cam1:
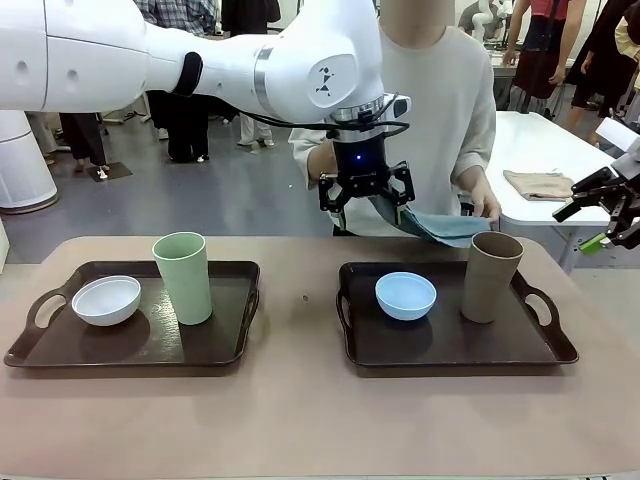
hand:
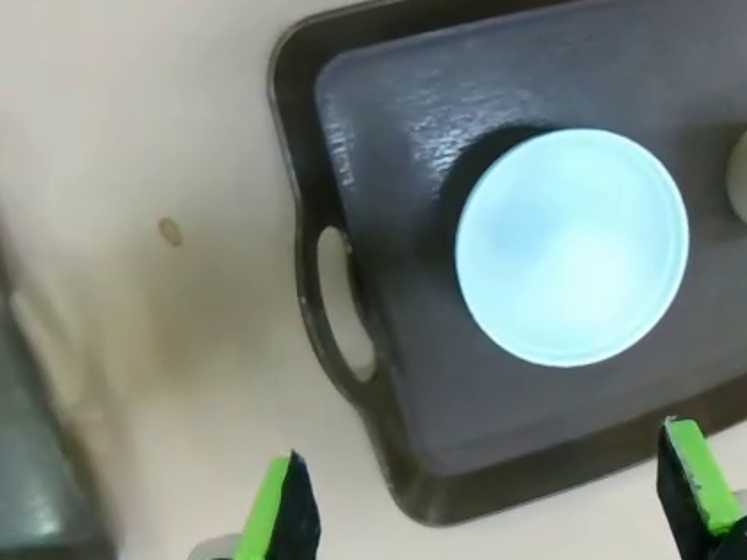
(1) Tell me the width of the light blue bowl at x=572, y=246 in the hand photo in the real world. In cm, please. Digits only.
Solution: 13.5
